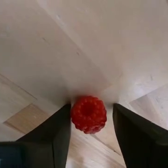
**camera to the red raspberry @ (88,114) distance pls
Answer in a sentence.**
The red raspberry @ (88,114) appears at a camera distance of 10 centimetres.

